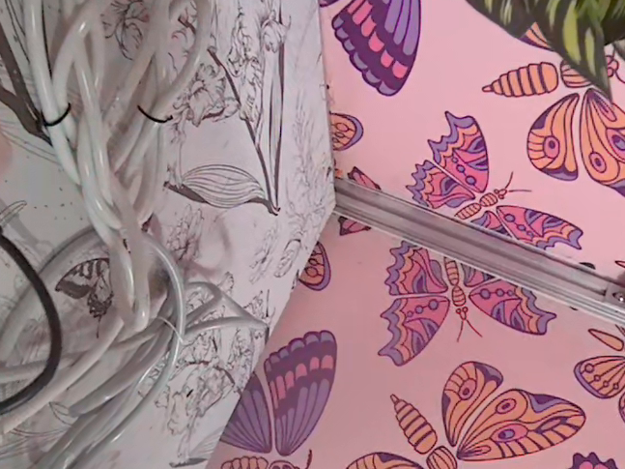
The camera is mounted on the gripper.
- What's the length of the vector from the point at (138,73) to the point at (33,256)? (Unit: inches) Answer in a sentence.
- The point at (138,73) and the point at (33,256) sit about 4.1 inches from each other.
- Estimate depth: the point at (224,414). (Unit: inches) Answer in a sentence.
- Relative to the camera, the point at (224,414) sits at a depth of 27.4 inches.
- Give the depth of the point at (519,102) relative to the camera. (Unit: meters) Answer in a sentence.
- The camera sees the point at (519,102) at a depth of 0.619 meters.
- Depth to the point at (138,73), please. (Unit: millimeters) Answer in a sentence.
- Looking through the camera, the point at (138,73) is about 334 millimeters away.
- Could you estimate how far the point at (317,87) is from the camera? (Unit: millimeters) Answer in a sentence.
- The distance between the lens and the point at (317,87) is 640 millimeters.
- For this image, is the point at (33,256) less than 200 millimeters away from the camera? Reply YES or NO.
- NO
